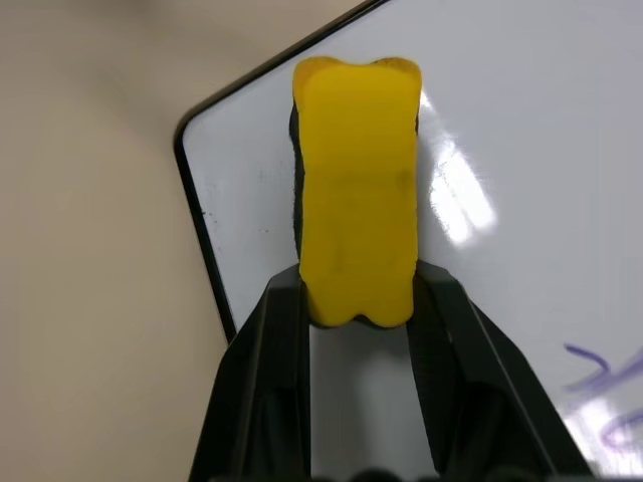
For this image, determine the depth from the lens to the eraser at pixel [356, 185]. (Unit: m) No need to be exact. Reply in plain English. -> Around 0.09 m.
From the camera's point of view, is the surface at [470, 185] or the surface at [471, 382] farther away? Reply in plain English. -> Farther: the surface at [470, 185]
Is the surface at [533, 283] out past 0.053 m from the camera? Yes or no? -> yes
